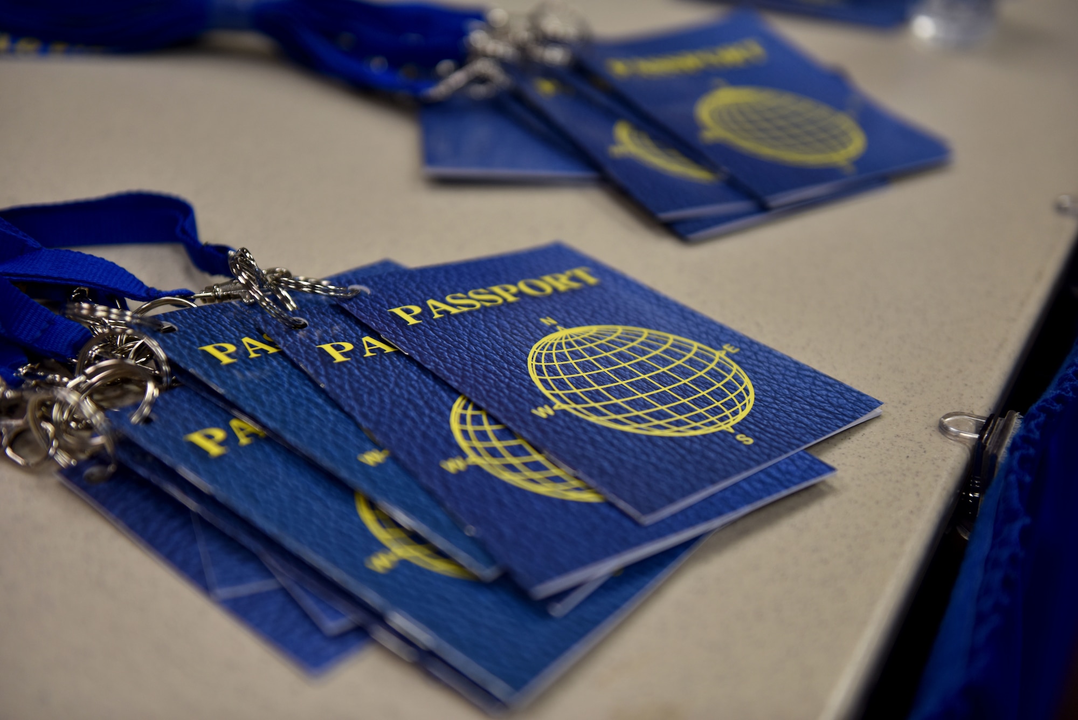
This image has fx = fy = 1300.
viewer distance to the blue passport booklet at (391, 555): 26 centimeters
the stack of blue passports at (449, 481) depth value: 27 centimeters
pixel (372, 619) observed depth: 25 centimeters
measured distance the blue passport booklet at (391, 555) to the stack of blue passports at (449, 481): 2 centimeters
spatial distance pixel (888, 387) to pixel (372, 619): 16 centimeters
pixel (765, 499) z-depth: 28 centimeters
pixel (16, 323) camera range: 31 centimeters
